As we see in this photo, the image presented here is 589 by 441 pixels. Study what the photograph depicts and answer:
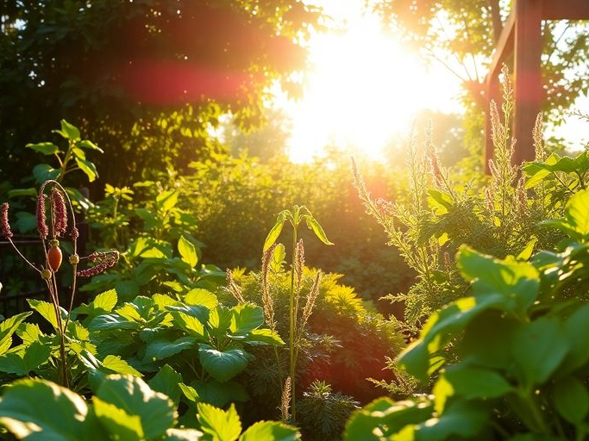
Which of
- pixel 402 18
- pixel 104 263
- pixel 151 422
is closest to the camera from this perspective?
pixel 151 422

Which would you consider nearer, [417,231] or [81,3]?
[417,231]

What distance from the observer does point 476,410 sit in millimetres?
965

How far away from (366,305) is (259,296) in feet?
2.70

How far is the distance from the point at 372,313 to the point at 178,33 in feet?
25.6

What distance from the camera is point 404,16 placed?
14186 mm

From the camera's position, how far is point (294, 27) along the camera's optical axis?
10.8 m

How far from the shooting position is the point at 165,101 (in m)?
9.73

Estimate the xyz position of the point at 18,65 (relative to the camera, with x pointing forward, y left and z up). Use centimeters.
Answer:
(903, 394, 222)

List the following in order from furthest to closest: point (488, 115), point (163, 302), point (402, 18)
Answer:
point (402, 18), point (488, 115), point (163, 302)

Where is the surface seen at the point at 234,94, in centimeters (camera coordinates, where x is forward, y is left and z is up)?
(1032, 98, 209)

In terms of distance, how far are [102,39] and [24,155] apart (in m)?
1.99

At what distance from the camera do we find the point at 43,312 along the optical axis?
2331 mm

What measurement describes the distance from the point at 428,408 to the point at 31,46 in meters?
9.09

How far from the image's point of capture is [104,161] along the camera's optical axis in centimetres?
975

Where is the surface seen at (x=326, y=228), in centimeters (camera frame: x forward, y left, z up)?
(690, -36, -9)

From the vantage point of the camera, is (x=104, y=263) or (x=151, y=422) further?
(x=104, y=263)

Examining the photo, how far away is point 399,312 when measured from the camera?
230 inches

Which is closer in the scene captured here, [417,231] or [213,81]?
[417,231]

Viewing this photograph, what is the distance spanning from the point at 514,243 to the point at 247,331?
1.04 m

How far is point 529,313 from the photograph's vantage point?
1.08m

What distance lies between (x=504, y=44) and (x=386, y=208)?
4412 millimetres

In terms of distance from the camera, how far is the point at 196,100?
32.9 ft
